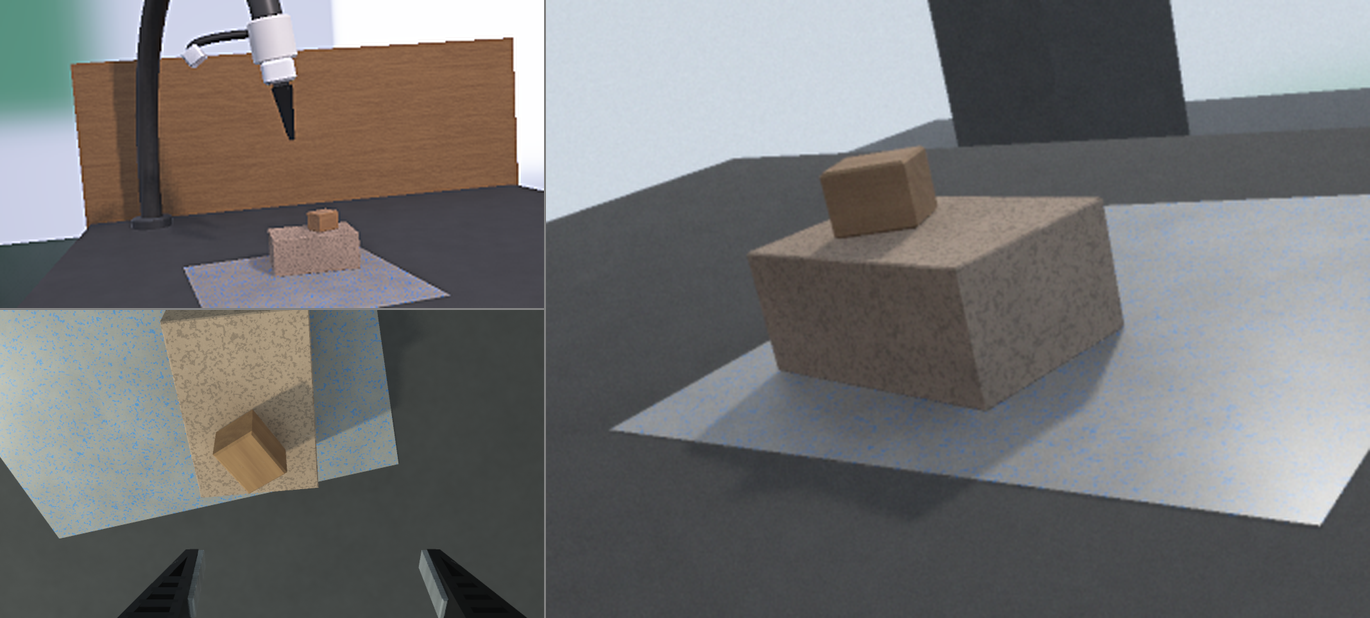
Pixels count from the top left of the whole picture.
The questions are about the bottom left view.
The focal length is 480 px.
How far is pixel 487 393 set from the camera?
14.20 inches

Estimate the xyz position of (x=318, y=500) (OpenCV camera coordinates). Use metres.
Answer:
(0.040, 0.031, 0.418)

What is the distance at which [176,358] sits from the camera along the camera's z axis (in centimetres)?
28.2

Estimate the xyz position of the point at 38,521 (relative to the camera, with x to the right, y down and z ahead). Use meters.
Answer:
(-0.207, 0.051, 0.426)

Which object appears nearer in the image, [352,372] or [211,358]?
[211,358]

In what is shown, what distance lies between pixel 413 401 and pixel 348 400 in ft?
0.162

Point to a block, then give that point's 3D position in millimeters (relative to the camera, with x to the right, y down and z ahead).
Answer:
(250,451), at (-13, -7, 286)

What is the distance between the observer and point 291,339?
0.276m

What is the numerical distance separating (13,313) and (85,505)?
0.167 metres

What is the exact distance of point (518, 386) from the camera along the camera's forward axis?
358 mm

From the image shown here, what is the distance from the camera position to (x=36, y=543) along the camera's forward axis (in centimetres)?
44.2

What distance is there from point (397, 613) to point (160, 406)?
331 mm

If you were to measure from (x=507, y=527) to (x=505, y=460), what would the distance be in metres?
0.079

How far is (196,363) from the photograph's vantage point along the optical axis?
0.931 feet

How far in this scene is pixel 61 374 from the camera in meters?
0.345

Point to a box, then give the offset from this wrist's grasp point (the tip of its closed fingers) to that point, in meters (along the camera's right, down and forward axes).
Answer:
(241,380), offset (-0.033, -0.084, 0.115)

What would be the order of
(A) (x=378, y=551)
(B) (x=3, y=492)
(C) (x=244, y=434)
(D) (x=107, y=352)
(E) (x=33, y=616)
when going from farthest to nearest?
(E) (x=33, y=616)
(A) (x=378, y=551)
(B) (x=3, y=492)
(D) (x=107, y=352)
(C) (x=244, y=434)

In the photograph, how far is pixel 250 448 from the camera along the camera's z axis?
0.934 ft

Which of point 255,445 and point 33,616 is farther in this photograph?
point 33,616
